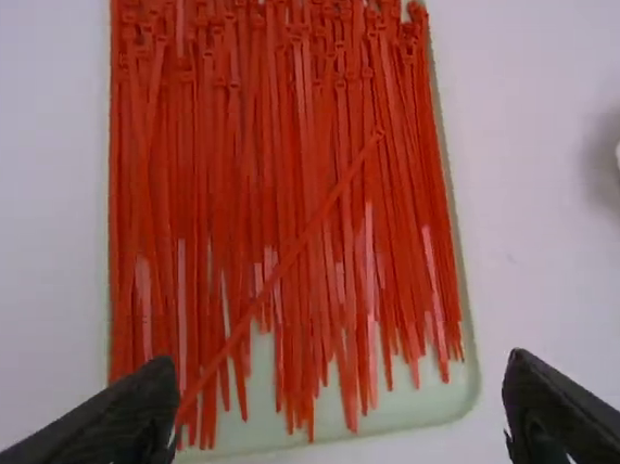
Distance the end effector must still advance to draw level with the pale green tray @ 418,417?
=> 148 mm
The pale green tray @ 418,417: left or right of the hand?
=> right
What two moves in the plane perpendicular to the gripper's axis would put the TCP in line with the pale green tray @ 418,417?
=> right: 58 mm, down: 199 mm
